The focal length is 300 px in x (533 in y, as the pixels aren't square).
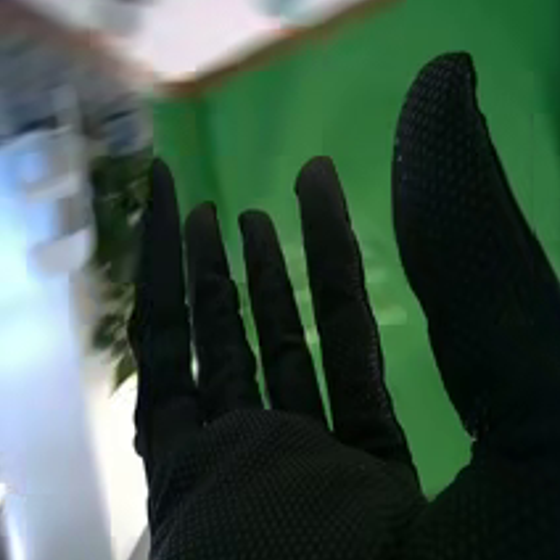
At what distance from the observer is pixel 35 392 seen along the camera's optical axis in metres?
2.532

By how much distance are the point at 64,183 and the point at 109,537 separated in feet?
5.732

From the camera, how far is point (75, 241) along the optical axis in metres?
2.290

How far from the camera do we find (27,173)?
2.213m

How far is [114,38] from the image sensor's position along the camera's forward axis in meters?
0.260

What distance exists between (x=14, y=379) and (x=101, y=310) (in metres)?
0.707

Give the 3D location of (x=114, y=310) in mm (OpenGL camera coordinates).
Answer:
(-1647, -170, -2974)

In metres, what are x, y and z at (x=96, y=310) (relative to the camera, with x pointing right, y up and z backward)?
(-1.695, -0.157, -2.750)

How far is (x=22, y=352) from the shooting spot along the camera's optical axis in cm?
249.9

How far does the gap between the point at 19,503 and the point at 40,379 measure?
2.307ft

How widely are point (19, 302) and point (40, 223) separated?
464 millimetres

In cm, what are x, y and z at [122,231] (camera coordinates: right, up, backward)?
(-149.7, 26.2, -284.1)

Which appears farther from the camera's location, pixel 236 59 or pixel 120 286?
pixel 120 286

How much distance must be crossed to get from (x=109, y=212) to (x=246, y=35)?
9.688 feet

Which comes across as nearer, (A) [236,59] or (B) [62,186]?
(A) [236,59]

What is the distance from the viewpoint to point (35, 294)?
2452 mm

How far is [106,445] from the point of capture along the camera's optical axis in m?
2.769

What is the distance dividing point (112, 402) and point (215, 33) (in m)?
3.109

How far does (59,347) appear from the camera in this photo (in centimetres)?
249.5

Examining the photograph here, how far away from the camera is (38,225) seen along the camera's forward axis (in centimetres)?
233.5

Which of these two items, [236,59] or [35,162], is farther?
[35,162]
